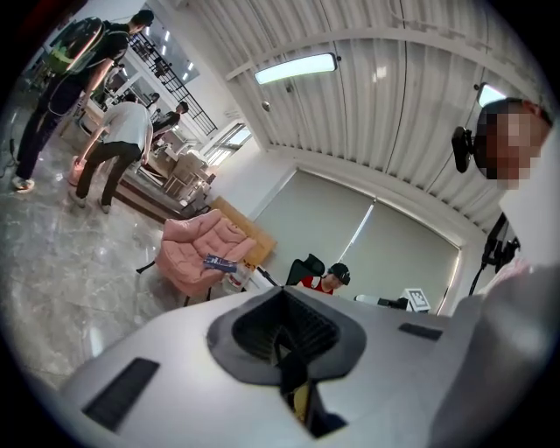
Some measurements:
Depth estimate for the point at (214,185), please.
The point at (214,185) sits about 3.08 m away.

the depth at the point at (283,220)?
Around 2.25 m.

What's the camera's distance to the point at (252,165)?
Around 2.92 m.

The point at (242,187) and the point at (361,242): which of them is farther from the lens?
The point at (242,187) is the farther one.

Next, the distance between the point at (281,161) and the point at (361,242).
Roughly 2.19 m.

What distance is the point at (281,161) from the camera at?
It's 2.67 m away.

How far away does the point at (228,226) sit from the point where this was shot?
Depth: 1.32 m.

